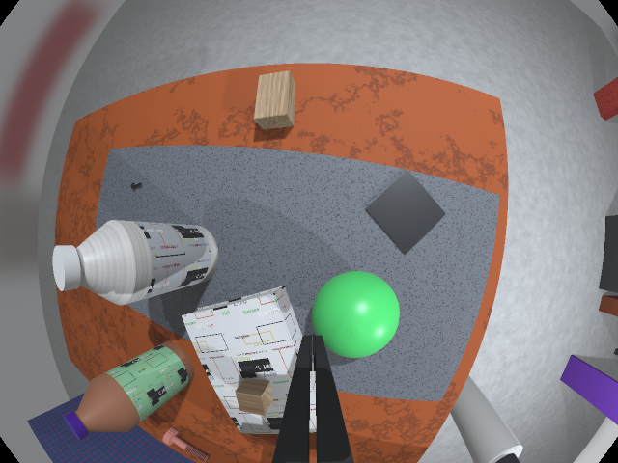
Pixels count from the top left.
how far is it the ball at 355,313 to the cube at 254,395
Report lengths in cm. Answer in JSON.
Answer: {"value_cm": 12.9}
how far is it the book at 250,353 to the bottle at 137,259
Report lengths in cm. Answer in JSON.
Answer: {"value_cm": 13.8}
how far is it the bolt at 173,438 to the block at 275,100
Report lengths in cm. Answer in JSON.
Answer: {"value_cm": 54.5}
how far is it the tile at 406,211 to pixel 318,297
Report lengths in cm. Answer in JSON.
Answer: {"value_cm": 11.5}
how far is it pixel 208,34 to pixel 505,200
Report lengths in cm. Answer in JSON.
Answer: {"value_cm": 207.6}
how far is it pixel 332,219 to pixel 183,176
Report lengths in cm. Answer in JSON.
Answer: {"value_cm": 19.1}
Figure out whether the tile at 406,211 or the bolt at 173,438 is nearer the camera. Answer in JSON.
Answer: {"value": "tile"}
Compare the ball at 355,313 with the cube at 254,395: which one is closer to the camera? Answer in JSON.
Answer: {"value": "ball"}
